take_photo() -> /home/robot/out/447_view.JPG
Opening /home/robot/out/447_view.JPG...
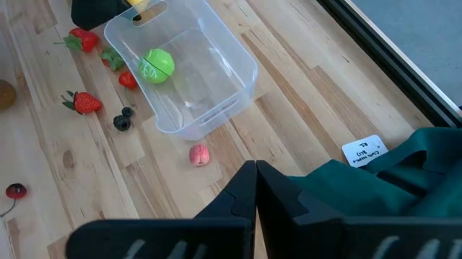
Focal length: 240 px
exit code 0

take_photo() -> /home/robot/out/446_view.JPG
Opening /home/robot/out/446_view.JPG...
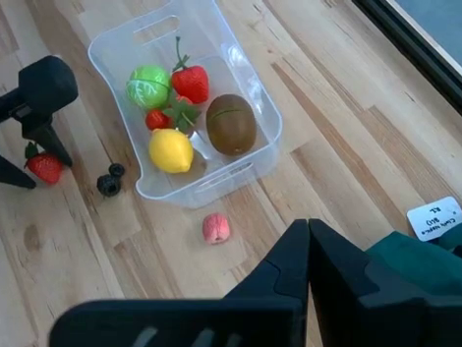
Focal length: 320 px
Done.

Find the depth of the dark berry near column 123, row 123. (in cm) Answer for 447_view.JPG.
36.1
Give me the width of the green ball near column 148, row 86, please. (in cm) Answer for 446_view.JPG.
4.8
